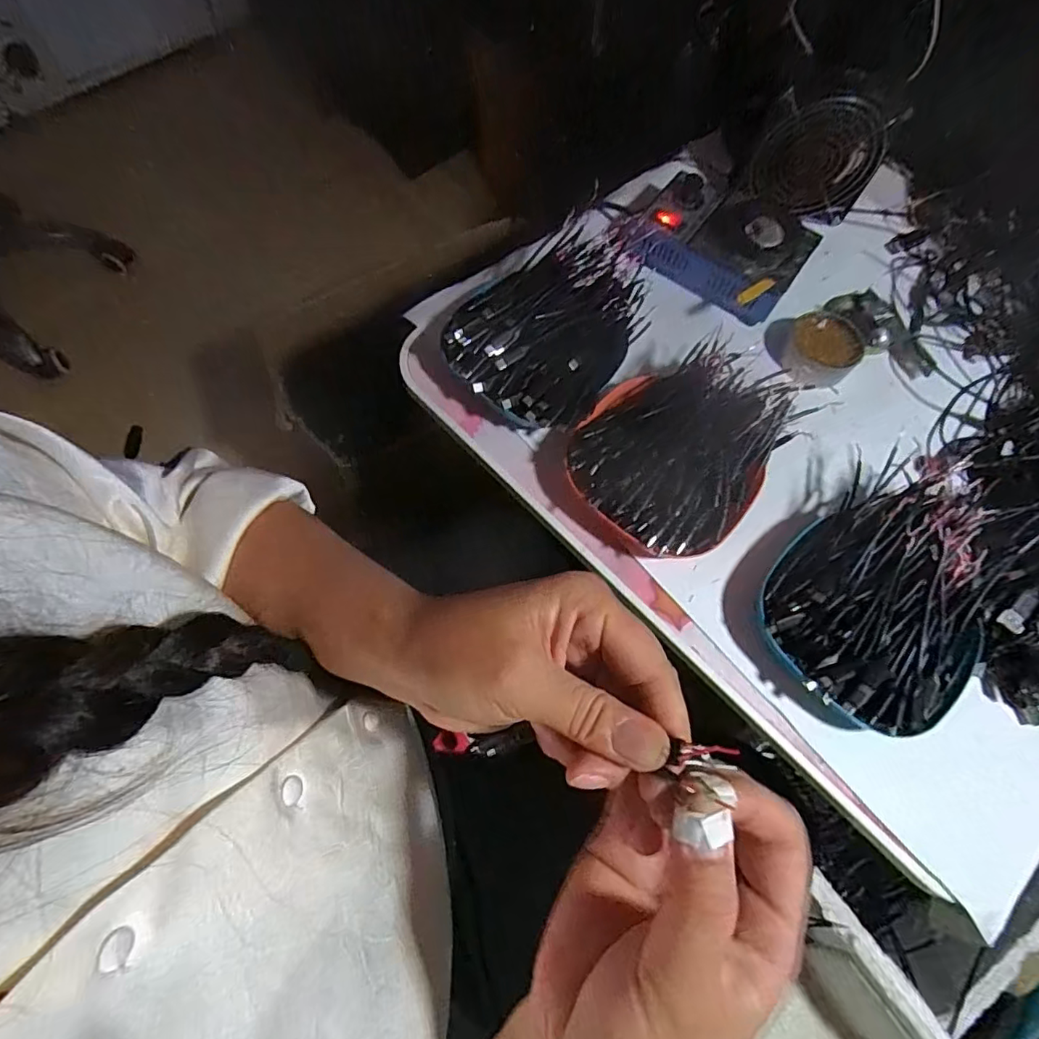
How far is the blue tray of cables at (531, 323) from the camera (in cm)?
46.4
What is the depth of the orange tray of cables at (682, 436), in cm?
42.6
